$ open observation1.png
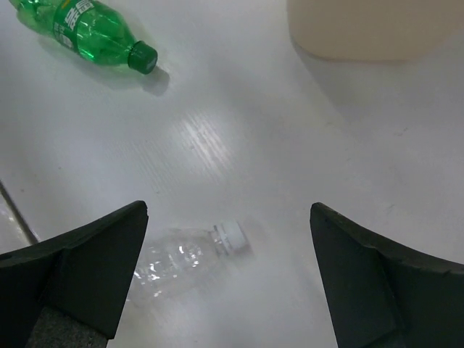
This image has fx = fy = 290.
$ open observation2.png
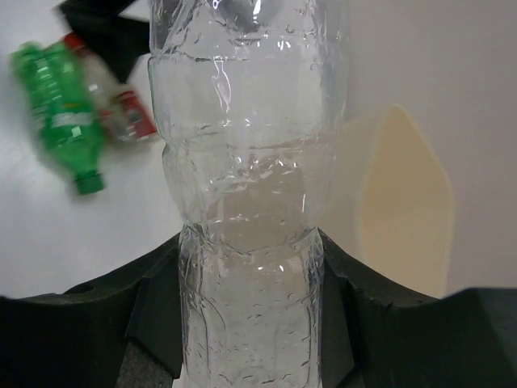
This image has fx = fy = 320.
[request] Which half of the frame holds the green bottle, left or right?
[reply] Left
